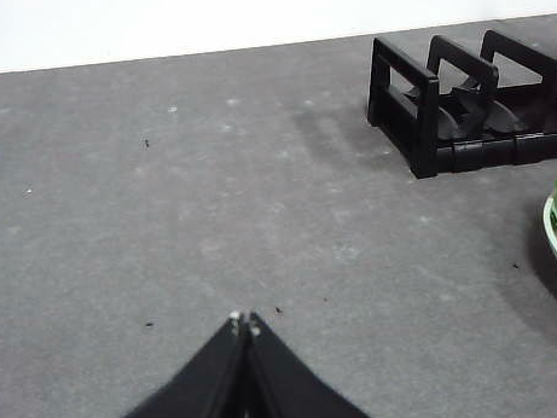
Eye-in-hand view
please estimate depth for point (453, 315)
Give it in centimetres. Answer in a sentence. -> Point (453, 315) appears at a camera distance of 30.7 cm.
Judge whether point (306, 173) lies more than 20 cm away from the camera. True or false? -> true
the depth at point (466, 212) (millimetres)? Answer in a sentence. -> Point (466, 212) sits 395 mm from the camera.
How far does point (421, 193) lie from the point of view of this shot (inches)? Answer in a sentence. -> Point (421, 193) has a depth from the camera of 16.4 in.
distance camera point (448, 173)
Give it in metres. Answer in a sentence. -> From where the picture was taken, point (448, 173) is about 0.442 m away.
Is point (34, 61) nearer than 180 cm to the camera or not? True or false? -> true
